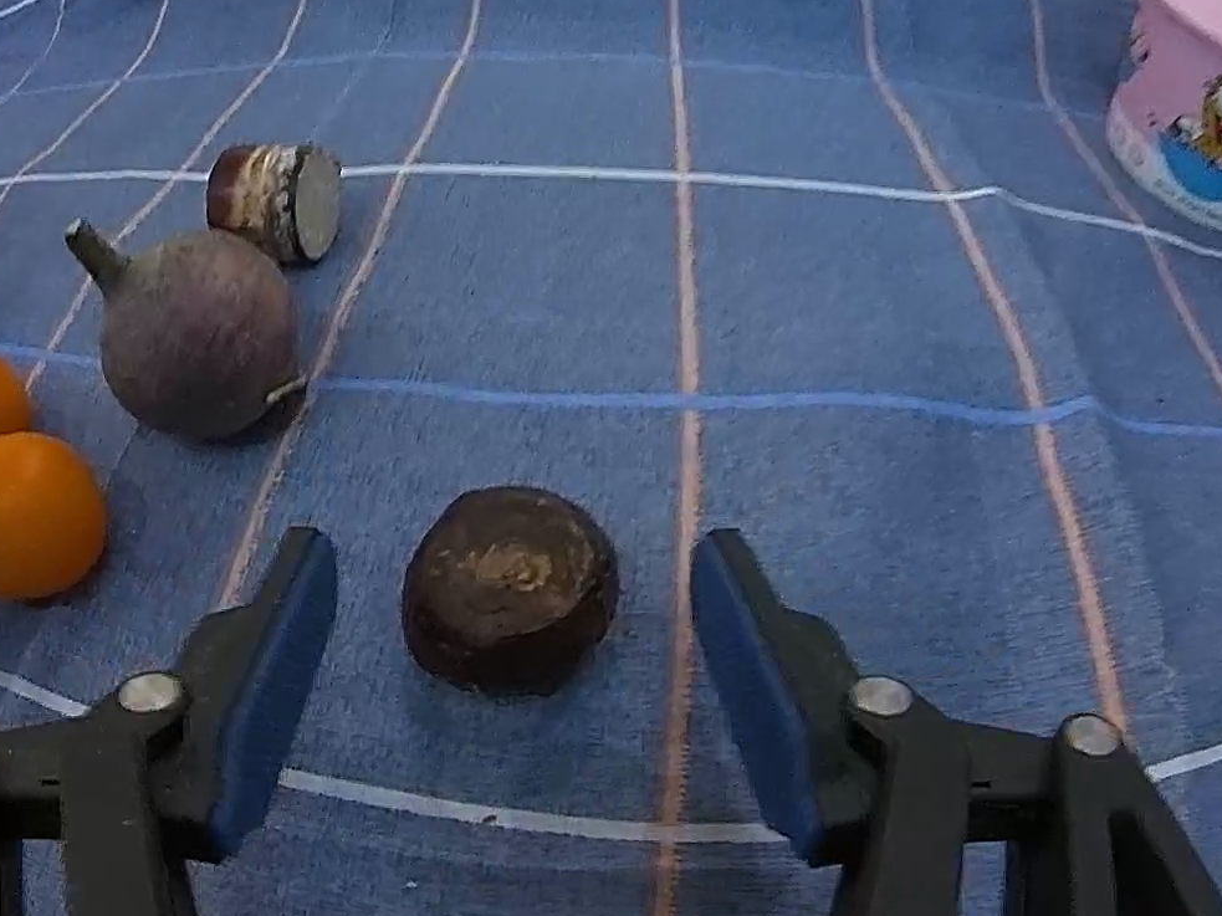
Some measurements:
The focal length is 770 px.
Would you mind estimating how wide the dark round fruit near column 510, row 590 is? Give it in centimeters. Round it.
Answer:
4 cm
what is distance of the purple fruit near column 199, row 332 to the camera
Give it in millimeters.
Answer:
146 mm
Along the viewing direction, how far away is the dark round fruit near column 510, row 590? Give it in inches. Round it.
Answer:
5 in
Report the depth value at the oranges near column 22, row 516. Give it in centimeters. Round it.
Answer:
12 cm
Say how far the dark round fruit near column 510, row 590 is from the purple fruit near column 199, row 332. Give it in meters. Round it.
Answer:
0.08 m
